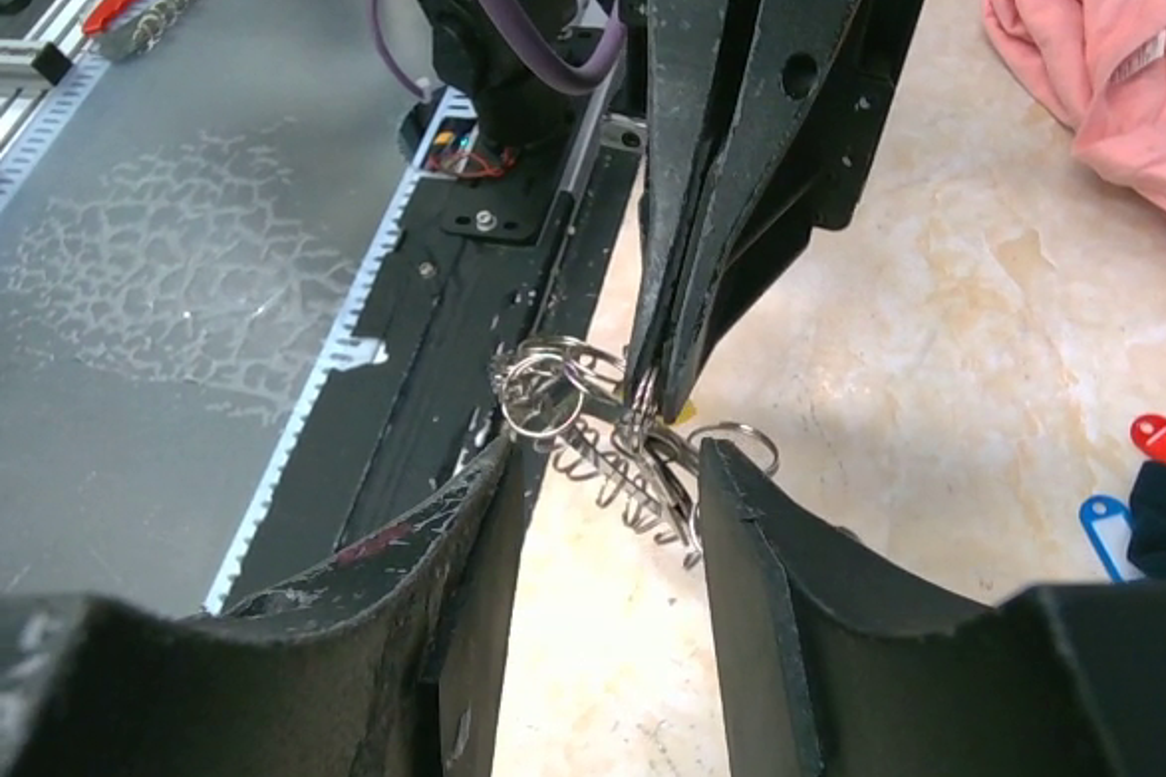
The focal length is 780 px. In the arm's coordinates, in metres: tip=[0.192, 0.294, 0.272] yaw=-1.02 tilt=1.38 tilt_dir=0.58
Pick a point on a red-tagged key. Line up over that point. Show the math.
Red-tagged key: at (1163, 442)
Where the gripper would land: (702, 650)
Gap right in the image ≈ 0.233 m
Gap up in the image ≈ 0.091 m
Image right, in the arm's axes = (cos(yaw), sin(yaw)) = (cos(-1.02), sin(-1.02)) = (0.523, -0.852)
Image up, in the arm's axes = (-sin(yaw), cos(yaw)) = (0.852, 0.523)
Move = gap right × image right + gap up × image up = 0.233 × (0.523, -0.852) + 0.091 × (0.852, 0.523) = (0.199, -0.151) m
New position = tip + move = (0.192, 0.294) + (0.199, -0.151) = (0.391, 0.143) m
Distance to move = √(0.199² + (-0.151)²) = 0.250 m
Lined up before moving (within 0.02 m)? 0.250 ≥ 0.02, so no
